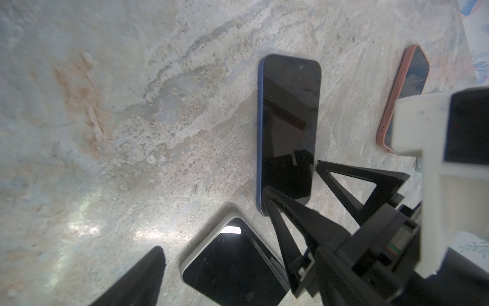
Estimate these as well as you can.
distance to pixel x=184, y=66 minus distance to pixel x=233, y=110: -1.0 inches
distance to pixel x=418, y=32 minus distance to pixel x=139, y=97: 6.2 inches
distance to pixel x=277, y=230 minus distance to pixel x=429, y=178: 2.5 inches
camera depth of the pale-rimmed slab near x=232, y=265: 6.6 inches
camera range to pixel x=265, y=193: 6.4 inches
